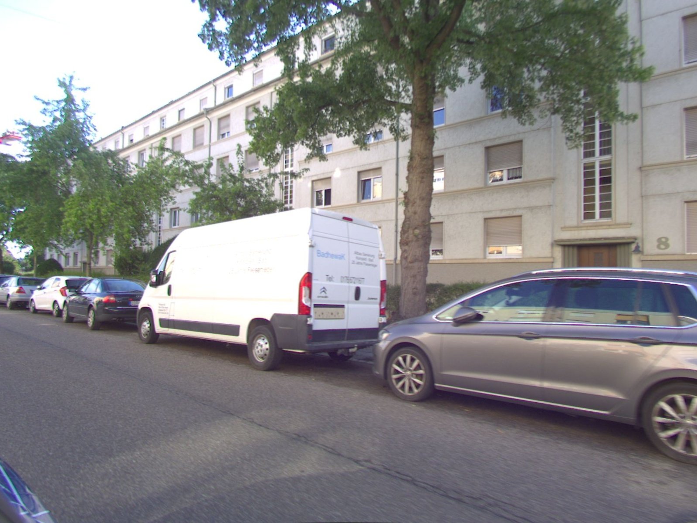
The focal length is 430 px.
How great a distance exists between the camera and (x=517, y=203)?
57.5ft

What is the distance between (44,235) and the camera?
1018 inches

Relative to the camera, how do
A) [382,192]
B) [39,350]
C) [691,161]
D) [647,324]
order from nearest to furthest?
[647,324], [39,350], [691,161], [382,192]

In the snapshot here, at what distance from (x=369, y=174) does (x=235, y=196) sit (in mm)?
8823

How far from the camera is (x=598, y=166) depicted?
16.1m

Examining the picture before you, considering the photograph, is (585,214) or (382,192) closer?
(585,214)

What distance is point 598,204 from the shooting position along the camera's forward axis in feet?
52.6

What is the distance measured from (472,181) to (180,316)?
47.0 feet

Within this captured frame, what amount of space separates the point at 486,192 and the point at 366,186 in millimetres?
7319

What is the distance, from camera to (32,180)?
81.6 ft

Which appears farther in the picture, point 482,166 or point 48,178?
point 48,178

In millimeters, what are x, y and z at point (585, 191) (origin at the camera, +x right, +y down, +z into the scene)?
(8915, -2559, 16300)

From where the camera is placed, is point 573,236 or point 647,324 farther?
point 573,236

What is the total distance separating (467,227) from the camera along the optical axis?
1896 cm

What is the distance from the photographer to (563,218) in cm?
1648

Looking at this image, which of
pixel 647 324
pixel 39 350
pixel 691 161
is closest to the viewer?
pixel 647 324

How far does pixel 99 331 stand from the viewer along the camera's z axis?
11498 mm

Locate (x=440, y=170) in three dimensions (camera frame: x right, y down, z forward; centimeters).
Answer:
(504, -483, 2379)

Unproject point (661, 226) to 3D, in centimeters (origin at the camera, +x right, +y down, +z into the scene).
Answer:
(1039, -113, 1436)

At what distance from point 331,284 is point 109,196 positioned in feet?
71.7

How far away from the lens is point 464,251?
19.0 metres

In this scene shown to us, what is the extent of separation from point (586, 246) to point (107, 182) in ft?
79.4

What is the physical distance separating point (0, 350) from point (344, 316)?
6.64 meters
